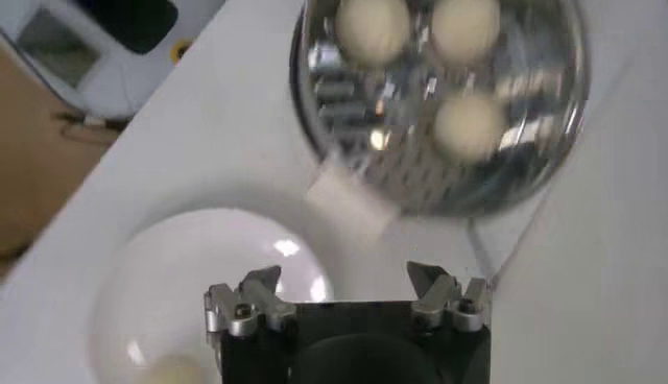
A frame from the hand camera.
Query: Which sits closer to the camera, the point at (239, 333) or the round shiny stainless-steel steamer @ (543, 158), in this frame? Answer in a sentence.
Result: Of the point at (239, 333) and the round shiny stainless-steel steamer @ (543, 158), the lower depth value goes to the point at (239, 333).
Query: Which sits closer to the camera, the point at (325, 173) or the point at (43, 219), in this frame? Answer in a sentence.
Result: Of the point at (325, 173) and the point at (43, 219), the lower depth value goes to the point at (325, 173).
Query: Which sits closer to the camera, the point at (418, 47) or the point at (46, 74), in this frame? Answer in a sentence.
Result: Of the point at (418, 47) and the point at (46, 74), the lower depth value goes to the point at (418, 47).
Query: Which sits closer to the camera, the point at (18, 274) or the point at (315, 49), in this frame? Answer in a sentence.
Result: Of the point at (18, 274) and the point at (315, 49), the lower depth value goes to the point at (315, 49).
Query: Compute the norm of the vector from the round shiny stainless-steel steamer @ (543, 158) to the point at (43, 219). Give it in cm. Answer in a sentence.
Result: Taking depth into account, the round shiny stainless-steel steamer @ (543, 158) and the point at (43, 219) are 133.9 centimeters apart.
